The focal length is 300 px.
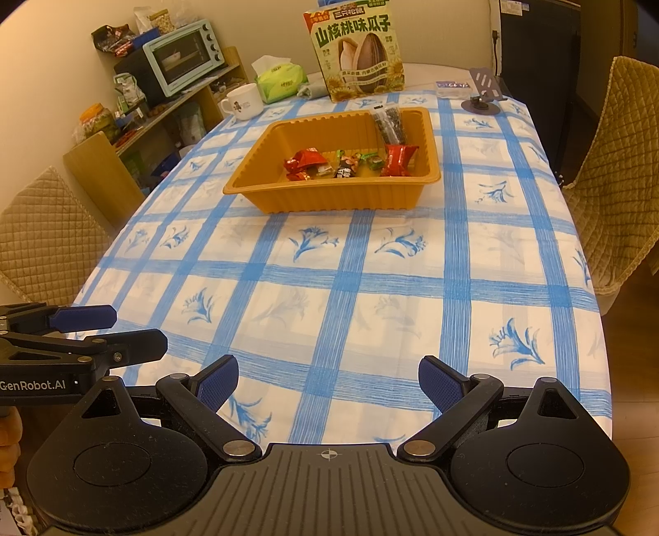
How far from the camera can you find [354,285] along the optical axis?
1.081 ft

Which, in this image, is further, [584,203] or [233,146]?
[584,203]

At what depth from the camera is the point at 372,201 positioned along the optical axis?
375 millimetres

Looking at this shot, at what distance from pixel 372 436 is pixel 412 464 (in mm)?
204

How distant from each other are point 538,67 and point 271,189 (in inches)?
39.92

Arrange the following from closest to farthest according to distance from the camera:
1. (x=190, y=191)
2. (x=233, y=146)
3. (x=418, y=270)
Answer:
1. (x=418, y=270)
2. (x=190, y=191)
3. (x=233, y=146)

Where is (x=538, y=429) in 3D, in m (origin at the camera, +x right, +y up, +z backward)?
(0.049, -0.033, -0.053)

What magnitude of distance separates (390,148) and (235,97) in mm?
504

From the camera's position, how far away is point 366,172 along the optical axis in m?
0.442

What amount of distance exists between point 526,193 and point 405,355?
0.296 metres

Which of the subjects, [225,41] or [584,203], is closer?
[584,203]

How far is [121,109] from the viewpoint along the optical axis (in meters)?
1.014

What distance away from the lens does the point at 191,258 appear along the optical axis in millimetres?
422

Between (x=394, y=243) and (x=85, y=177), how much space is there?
1289mm

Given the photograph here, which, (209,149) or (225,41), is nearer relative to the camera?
(209,149)

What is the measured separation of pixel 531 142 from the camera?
1.395 ft

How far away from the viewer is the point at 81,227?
0.876m

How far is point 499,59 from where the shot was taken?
0.713 metres

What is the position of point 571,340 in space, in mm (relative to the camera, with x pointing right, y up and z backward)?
(240, -55, -232)

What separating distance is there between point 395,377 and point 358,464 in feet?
0.723

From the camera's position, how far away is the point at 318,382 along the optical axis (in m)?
0.275

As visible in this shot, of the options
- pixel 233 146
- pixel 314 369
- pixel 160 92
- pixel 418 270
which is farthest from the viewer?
pixel 160 92

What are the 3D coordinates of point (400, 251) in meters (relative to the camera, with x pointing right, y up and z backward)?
(0.082, 0.038, -0.343)
